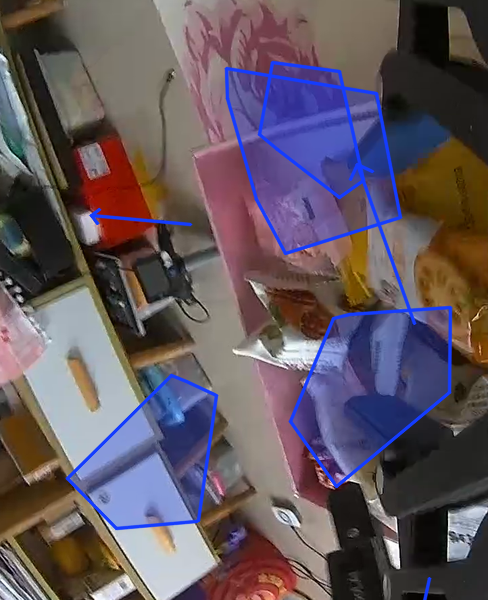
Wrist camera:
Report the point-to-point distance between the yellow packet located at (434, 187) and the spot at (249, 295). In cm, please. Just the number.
15.3

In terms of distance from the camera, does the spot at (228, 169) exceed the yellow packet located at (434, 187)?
Yes

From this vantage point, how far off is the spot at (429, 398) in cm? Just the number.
19.4

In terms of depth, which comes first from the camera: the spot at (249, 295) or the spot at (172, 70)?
spot at (249, 295)

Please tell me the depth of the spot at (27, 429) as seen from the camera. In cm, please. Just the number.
94.4

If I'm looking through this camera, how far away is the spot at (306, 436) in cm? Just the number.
34.2

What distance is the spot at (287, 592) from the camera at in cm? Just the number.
134.7

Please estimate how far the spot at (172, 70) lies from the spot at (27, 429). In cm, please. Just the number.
75.7

